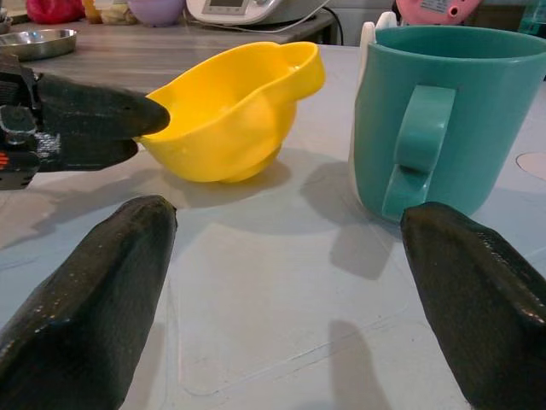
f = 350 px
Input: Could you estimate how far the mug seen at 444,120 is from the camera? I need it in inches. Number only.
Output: 4.8
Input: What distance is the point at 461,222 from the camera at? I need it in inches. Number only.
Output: 3.0
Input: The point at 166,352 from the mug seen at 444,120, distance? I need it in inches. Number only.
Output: 5.3
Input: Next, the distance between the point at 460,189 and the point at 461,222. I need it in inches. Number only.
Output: 3.6
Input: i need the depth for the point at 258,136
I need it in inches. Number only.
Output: 7.4
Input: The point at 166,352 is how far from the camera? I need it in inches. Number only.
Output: 5.3
